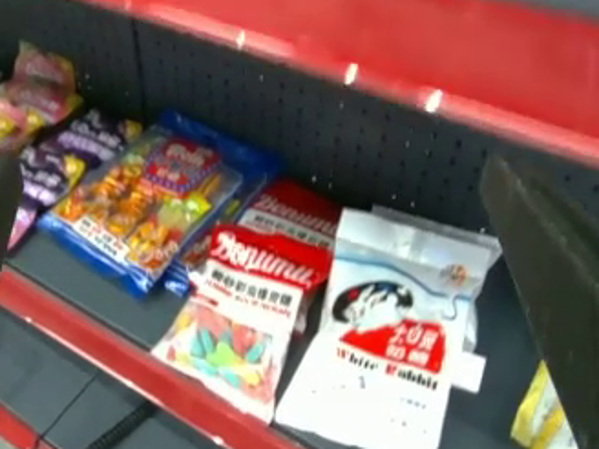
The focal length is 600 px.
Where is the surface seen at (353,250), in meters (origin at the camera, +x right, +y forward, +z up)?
(0.051, 0.609, -0.026)

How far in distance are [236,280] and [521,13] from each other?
0.430 m

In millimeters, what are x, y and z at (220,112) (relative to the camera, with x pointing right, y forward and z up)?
(-100, 748, 141)

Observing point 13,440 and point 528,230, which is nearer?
point 528,230

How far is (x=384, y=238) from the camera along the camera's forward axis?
612 mm

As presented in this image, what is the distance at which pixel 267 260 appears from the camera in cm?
60.0

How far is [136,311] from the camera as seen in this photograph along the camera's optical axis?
59.4 centimetres

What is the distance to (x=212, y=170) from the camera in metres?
0.701

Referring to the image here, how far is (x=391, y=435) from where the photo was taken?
1.726ft

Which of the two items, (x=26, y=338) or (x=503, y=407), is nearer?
(x=503, y=407)

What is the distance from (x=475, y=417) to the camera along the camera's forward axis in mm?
562

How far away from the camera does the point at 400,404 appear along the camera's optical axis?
534 mm

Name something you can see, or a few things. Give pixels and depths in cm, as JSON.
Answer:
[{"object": "candy bags", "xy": [150, 201], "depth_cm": 65.8}]

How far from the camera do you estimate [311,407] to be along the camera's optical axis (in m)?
0.534

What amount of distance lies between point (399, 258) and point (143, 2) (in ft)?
1.346

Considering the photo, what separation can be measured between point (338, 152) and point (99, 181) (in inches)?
11.01

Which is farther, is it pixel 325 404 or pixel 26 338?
pixel 26 338

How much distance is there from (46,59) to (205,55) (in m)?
0.299
